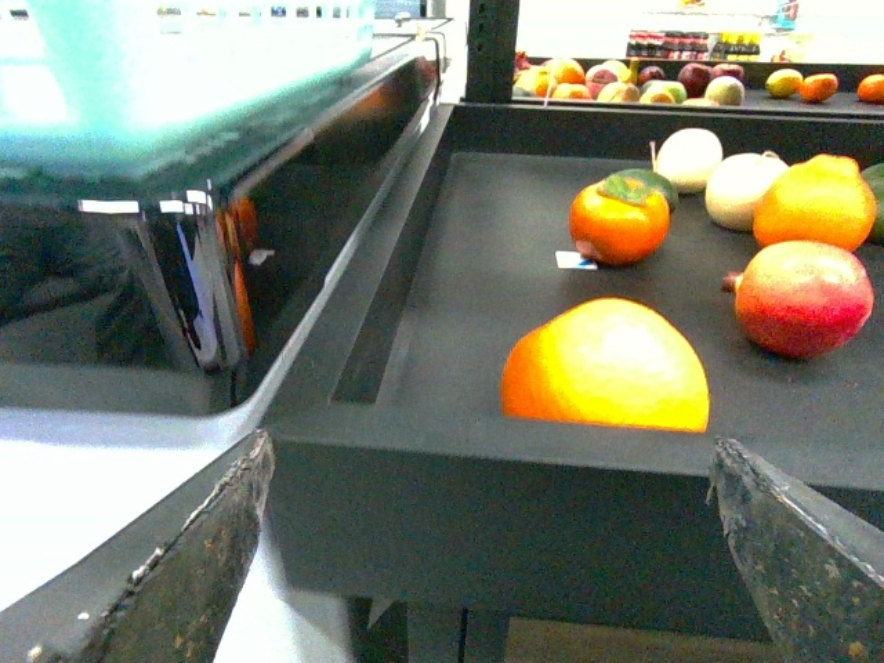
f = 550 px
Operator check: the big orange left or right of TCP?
Right.
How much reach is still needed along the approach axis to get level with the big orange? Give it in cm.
Roughly 10.4 cm.
